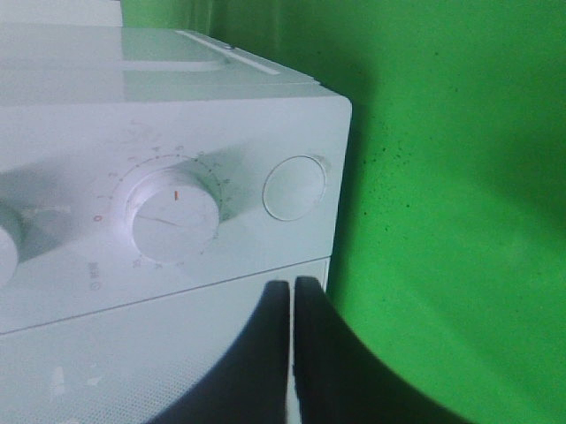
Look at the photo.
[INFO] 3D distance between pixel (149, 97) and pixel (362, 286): 5.9 inches.
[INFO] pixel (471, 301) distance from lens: 7.1 inches.
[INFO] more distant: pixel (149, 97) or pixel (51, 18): Pixel (51, 18).
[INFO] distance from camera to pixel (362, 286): 9.7 inches.
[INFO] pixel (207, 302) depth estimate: 8.8 inches.
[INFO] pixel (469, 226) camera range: 7.0 inches.
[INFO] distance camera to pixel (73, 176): 6.7 inches.
